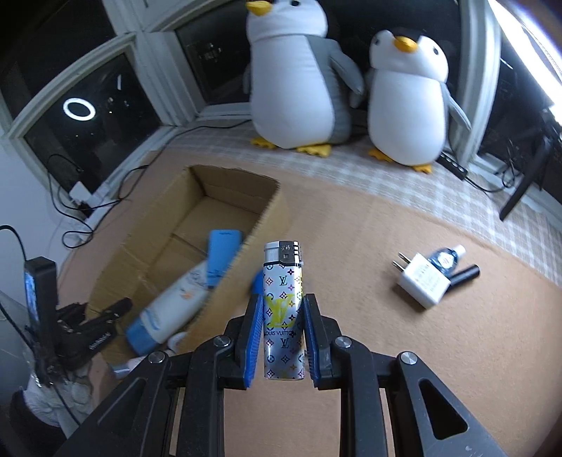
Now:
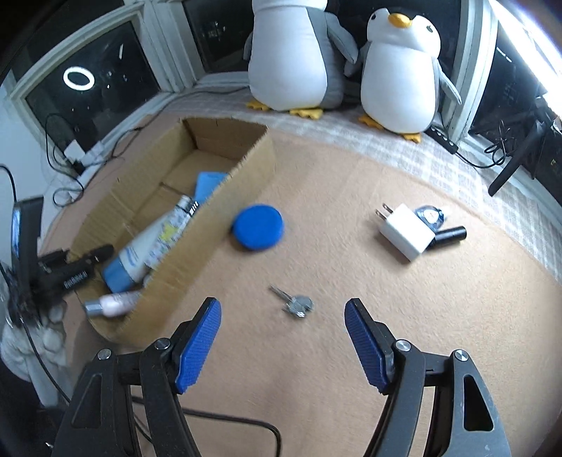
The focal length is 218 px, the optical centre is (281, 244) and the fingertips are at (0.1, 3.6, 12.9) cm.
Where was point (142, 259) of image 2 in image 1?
[164, 322]
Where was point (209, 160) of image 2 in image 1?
[220, 209]
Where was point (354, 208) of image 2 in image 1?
[371, 260]
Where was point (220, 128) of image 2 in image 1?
[229, 178]
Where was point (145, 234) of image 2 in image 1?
[165, 296]
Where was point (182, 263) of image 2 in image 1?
[207, 331]
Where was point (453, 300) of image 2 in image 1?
[466, 340]
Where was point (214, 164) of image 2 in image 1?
[226, 215]
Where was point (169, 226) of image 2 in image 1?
[189, 291]
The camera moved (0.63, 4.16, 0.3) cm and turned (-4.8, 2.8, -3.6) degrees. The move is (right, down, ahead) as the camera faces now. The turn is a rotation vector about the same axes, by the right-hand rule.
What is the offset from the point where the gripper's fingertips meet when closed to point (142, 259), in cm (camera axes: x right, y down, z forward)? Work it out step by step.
Same point in image 1: (164, 322)
Lens distortion: too large to triangulate
Depth by eye ~ 18.8 cm
Right of the camera ~ -14.2 cm
Down from the camera ~ 1.5 cm
From the fingertips = (right, down, depth) - fingertips = (-14.2, 1.5, 18.8) - (0.1, 3.6, 12.9) = (-14.3, -2.1, 5.9) cm
Between the fingers? no
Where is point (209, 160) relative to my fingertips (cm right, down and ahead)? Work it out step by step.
Same point in image 1: (220, 209)
Lens distortion: too large to triangulate
Depth by eye ~ 28.4 cm
Right of the camera ~ -10.4 cm
Down from the camera ~ -12.0 cm
From the fingertips = (right, down, depth) - fingertips = (-10.4, -12.0, 28.4) - (0.1, 3.6, 12.9) = (-10.5, -15.6, 15.5) cm
Between the fingers? no
